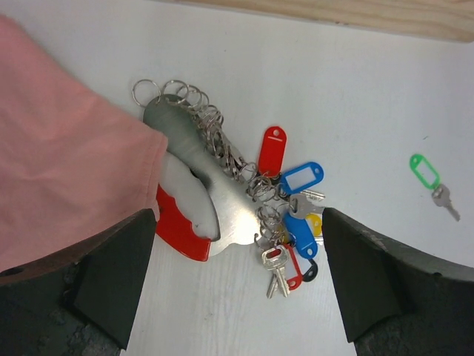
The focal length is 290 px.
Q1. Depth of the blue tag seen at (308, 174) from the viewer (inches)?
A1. I'd say 11.1 in.

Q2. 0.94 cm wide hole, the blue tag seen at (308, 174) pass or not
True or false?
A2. False.

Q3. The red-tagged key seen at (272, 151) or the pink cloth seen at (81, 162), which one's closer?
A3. The pink cloth, I think.

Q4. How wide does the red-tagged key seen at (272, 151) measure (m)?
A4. Approximately 0.023 m.

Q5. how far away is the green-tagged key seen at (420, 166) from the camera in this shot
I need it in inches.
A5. The green-tagged key seen at (420, 166) sits about 13.0 in away.

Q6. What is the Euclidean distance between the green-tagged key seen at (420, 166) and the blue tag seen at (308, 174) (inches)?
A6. Close to 5.8 in.

